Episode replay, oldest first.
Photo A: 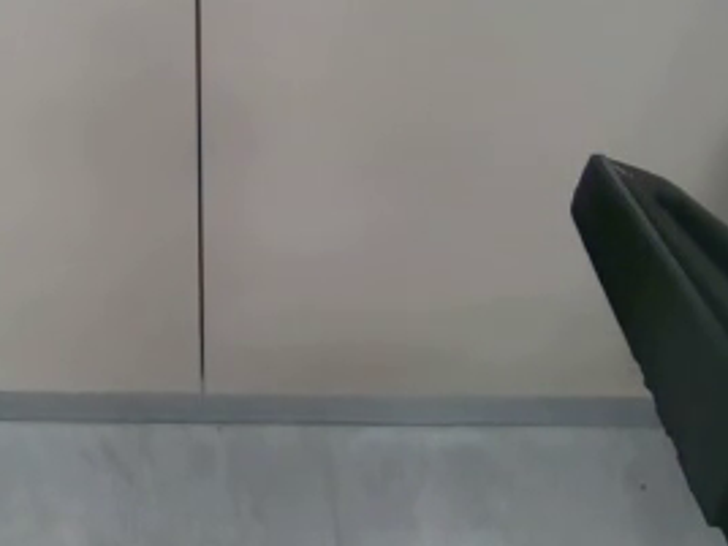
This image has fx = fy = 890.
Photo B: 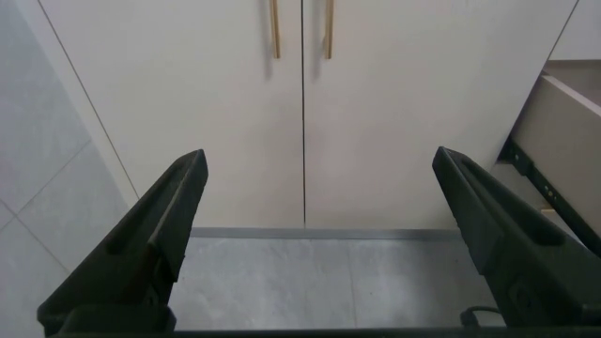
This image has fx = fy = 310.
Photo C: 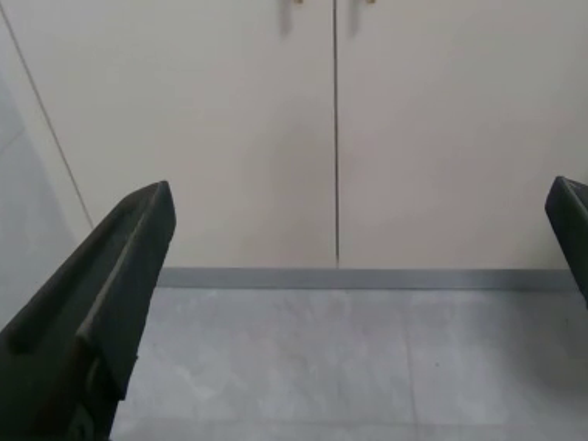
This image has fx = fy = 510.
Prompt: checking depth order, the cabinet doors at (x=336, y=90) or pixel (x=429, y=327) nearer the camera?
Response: The cabinet doors at (x=336, y=90) is nearer the lens.

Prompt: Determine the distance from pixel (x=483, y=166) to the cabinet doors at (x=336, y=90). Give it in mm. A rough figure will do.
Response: approx 213 millimeters

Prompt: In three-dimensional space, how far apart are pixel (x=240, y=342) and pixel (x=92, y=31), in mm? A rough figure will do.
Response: Close to 492 millimeters.

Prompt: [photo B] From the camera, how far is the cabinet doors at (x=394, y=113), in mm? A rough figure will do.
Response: Around 498 millimeters.

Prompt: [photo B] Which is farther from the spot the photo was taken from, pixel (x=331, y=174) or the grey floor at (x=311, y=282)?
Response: The grey floor at (x=311, y=282) is the farther one.

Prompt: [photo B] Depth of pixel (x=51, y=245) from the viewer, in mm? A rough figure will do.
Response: Somewhere near 474 millimeters.

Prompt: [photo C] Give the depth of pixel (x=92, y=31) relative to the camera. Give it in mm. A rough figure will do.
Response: The camera is 553 millimeters from pixel (x=92, y=31).

